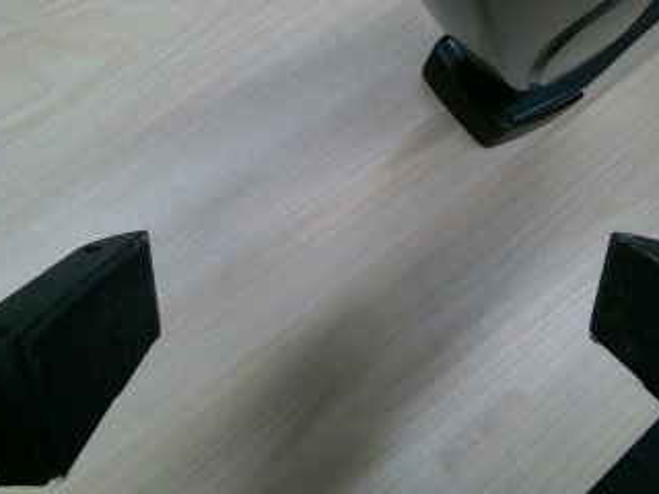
Let me know the depth of the point at (493, 132).
[A] 3.2 in
[B] 0.8 in
[C] 6.6 in
[D] 1.6 in
C
How far does the camera sit from the point at (289, 213)?
[A] 13.2 in
[B] 6.5 in
B
Judge whether the point at (52, 225) lies more than 3.1 in away from the camera.
[A] Yes
[B] No
A
Give me the depth of the point at (555, 245).
[A] 6.6 in
[B] 3.1 in
A
Less than 20 in between the lens and the point at (287, 118)?
[A] Yes
[B] No
A
Estimate depth: the point at (7, 75).
[A] 17.8 in
[B] 10.9 in
[C] 6.7 in
[D] 29.0 in
C
What depth would a depth sensor at the camera report for the point at (260, 287)?
[A] 2.9 in
[B] 6.2 in
[C] 9.1 in
[D] 4.2 in
B
